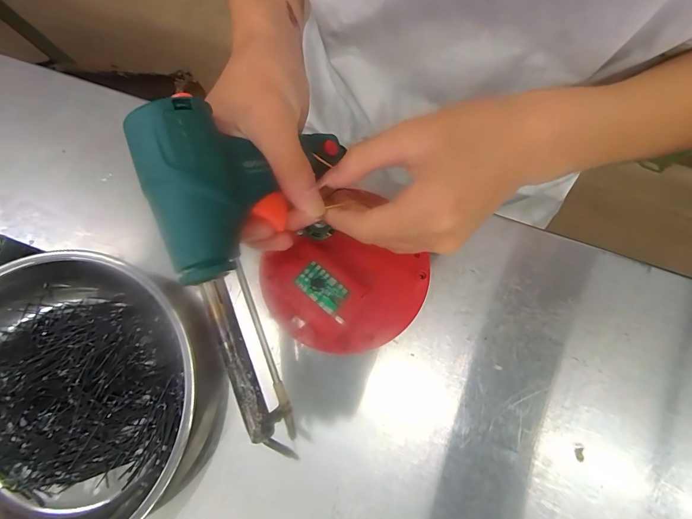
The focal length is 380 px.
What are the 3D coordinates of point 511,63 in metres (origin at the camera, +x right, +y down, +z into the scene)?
(0.125, -0.148, 0.283)

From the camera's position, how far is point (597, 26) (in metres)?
0.23

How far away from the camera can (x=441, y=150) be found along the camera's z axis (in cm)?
20.2

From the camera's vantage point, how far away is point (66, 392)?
249 millimetres

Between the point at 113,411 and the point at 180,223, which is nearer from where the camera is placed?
the point at 180,223

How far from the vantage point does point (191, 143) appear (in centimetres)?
18.1

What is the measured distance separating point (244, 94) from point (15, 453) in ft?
0.91

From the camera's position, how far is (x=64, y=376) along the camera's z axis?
25.2 centimetres

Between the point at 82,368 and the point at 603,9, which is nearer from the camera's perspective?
the point at 603,9

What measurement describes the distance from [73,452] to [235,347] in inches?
6.39

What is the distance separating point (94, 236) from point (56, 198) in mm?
49

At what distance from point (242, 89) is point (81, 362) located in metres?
0.21

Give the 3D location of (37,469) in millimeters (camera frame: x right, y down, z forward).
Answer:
(-202, 137, 245)

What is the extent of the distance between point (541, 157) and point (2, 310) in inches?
14.50

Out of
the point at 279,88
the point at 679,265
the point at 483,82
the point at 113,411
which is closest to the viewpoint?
the point at 279,88

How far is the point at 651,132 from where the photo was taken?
0.799ft

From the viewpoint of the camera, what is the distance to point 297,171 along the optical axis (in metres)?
0.22

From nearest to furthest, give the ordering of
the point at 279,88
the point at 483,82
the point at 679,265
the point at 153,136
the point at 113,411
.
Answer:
the point at 153,136, the point at 279,88, the point at 113,411, the point at 483,82, the point at 679,265

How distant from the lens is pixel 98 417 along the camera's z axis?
0.25 m

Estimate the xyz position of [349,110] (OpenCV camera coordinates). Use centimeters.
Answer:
(0.4, -15.3, 38.5)

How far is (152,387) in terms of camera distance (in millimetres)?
253

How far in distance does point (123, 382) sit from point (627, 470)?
13.28 inches

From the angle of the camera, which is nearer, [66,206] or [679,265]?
[66,206]
